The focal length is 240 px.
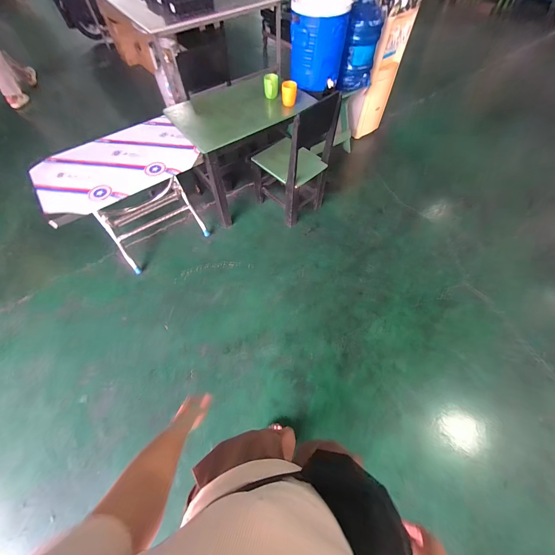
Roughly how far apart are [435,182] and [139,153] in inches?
83.86

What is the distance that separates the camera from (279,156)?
1619 millimetres

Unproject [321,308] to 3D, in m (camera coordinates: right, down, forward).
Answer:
(0.264, 0.187, 1.464)

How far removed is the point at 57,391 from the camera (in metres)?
1.295

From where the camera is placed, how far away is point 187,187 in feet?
5.958

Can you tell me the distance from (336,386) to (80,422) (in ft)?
4.237

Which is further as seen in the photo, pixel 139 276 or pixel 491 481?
pixel 139 276

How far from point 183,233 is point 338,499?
67.56 inches

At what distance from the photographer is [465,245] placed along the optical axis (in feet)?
5.446

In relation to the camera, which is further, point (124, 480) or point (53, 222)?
point (53, 222)

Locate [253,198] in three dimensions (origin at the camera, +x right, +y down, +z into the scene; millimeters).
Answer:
(-177, -597, 1845)

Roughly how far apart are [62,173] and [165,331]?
3.128 feet

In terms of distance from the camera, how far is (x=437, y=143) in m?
2.138

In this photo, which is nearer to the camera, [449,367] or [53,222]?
[53,222]

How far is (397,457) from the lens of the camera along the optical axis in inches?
44.54

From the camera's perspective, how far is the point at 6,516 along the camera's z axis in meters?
1.051

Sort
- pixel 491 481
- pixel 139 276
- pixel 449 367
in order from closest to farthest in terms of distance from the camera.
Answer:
pixel 491 481
pixel 449 367
pixel 139 276

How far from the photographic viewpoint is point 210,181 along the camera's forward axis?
148.2 cm

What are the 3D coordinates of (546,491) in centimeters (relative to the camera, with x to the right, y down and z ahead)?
(116.4, 92.6, 106.0)

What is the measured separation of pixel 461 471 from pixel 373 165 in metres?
2.192

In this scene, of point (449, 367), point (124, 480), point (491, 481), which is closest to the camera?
point (124, 480)

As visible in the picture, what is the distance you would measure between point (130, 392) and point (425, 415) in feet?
4.895

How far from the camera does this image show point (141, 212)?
154.2 cm
